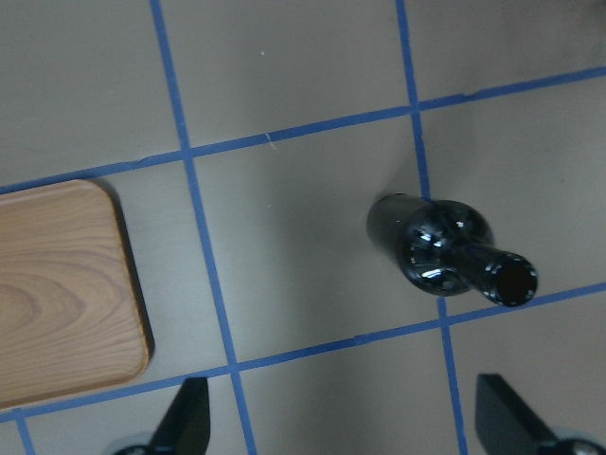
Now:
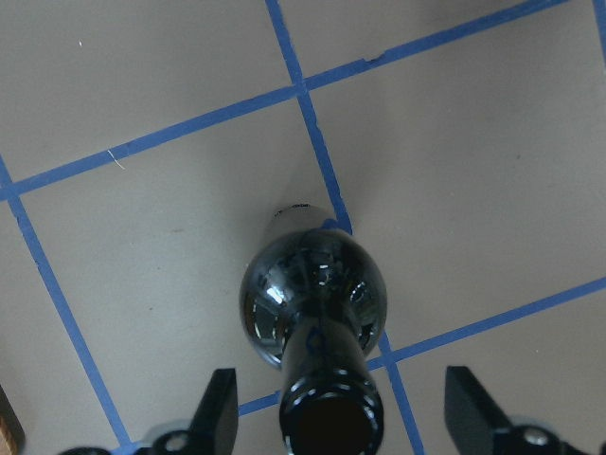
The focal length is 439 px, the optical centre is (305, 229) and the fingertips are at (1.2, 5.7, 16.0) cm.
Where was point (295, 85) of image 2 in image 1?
[411, 106]
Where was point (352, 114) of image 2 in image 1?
[448, 132]
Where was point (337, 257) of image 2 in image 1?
[467, 216]
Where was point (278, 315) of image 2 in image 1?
[433, 249]
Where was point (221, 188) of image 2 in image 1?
[344, 173]
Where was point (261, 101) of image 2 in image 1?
[384, 114]
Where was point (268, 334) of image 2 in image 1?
[418, 261]
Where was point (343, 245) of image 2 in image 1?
[468, 209]
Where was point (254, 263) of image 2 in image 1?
[406, 223]
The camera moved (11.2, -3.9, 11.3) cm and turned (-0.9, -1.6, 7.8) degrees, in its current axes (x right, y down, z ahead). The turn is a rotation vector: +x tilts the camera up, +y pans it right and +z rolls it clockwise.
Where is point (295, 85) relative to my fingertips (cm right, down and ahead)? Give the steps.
Match in image 1: (411, 106)
Lens distortion: small
Corrected for the turn = (411, 106) rotated by (0.9, 1.6, -7.8) degrees = (406, 83)
Parallax in x = 406 - 295 = 111 px
Pixels from centre = 406 - 305 = 101 px
Depth = (focal length × move right - pixels from centre × move ahead) / parallax = (439 × 11.2 - 101 × 11.3) / 111 = (4916.8 - 1141.3) / 111 = 3775.5 / 111 = 34.0 cm
Right of the camera = (x - centre x) × depth / focal length = (295 - 305) × 34.0 / 439 = -0.8 cm
Down from the camera = (y - centre y) × depth / focal length = (85 - 229) × 34.0 / 439 = -11.2 cm
Offset = (right, down, depth) - fingertips = (-0.8, -11.2, 34.0) - (1.2, 5.7, 16.0) = (-2.0, -16.9, 18.0) cm
If I closed now, would that point be between the fingertips? no
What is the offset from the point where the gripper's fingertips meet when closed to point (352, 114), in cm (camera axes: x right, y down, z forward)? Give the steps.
Match in image 1: (448, 132)
Lens distortion: small
Corrected for the turn = (448, 132) rotated by (0.9, 1.6, -7.8) degrees = (447, 104)
Parallax in x = 447 - 352 = 95 px
Pixels from centre = 447 - 305 = 142 px
Depth = (focal length × move right - pixels from centre × move ahead) / parallax = (439 × 11.2 - 142 × 11.3) / 95 = (4916.8 - 1604.6) / 95 = 3312.2 / 95 = 34.9 cm
Right of the camera = (x - centre x) × depth / focal length = (352 - 305) × 34.9 / 439 = 3.7 cm
Down from the camera = (y - centre y) × depth / focal length = (114 - 229) × 34.9 / 439 = -9.1 cm
Offset = (right, down, depth) - fingertips = (3.7, -9.1, 34.9) - (1.2, 5.7, 16.0) = (2.5, -14.8, 18.9) cm
If I closed now, would that point be between the fingertips? no
